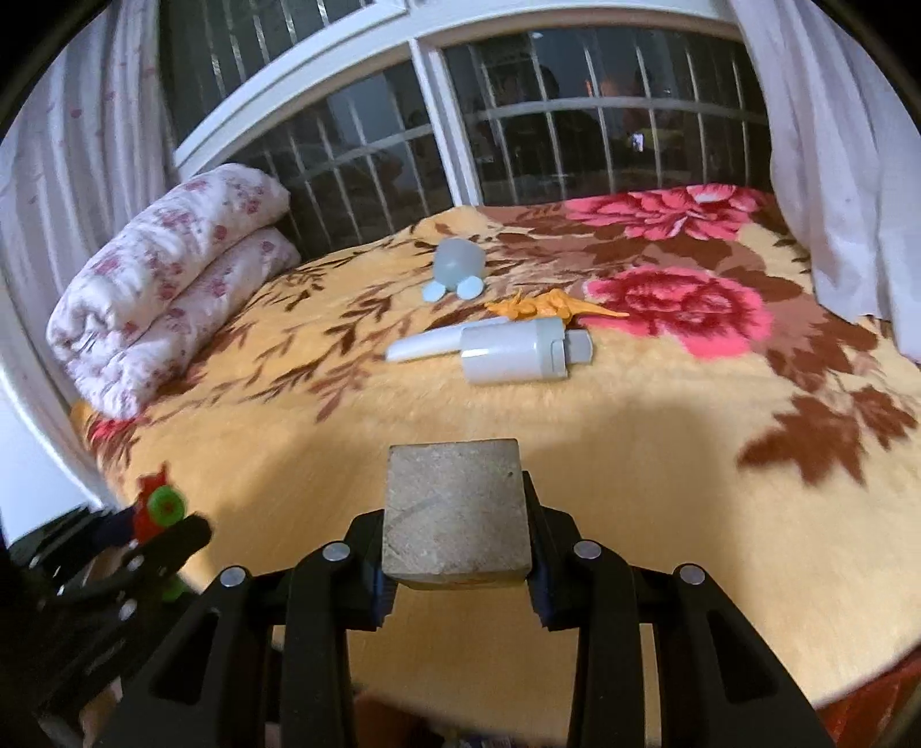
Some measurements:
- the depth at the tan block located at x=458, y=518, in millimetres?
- Estimated at 83mm.
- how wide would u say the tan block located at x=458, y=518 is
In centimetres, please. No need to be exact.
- roughly 4cm
